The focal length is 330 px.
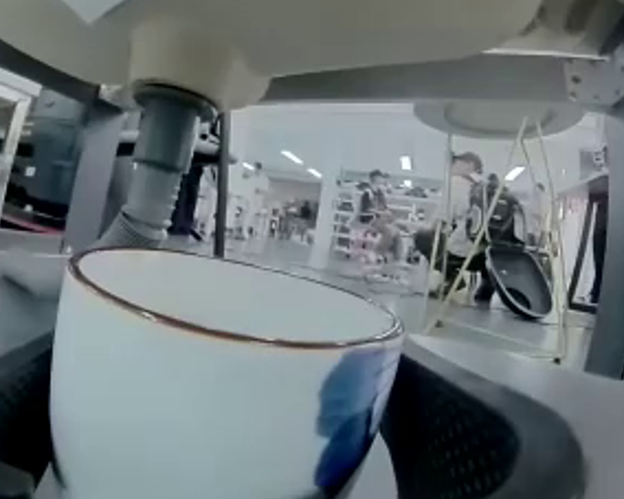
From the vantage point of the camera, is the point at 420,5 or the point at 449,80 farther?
the point at 449,80

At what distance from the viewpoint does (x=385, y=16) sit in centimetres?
14.6

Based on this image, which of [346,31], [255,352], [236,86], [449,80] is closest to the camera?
[255,352]

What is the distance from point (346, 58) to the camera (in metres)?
0.185

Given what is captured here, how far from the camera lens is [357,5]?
0.138m

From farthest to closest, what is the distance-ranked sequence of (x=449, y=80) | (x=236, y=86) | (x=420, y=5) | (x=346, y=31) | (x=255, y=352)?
(x=449, y=80), (x=236, y=86), (x=346, y=31), (x=420, y=5), (x=255, y=352)

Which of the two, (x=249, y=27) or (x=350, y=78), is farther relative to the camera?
(x=350, y=78)

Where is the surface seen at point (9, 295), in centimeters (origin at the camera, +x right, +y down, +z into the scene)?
(-27.0, 5.9, 23.0)

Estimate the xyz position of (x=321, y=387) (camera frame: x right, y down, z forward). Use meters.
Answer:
(0.003, 0.026, 0.065)

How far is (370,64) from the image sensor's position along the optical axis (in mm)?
193

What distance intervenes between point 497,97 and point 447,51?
0.116 metres

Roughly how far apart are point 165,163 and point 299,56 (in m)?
0.108

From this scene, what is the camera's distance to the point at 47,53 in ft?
0.674

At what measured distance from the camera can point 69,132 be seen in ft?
3.053

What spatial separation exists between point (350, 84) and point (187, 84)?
182 millimetres

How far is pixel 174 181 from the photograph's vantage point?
19.0 centimetres

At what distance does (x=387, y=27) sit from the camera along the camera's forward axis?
0.155 m

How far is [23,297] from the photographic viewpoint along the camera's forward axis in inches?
9.36

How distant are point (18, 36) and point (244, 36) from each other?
8.76 inches

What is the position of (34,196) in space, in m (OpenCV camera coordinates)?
(-0.983, -0.148, 0.911)

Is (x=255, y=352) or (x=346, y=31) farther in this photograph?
(x=346, y=31)

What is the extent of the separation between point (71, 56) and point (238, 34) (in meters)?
0.186

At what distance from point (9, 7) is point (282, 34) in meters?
0.213
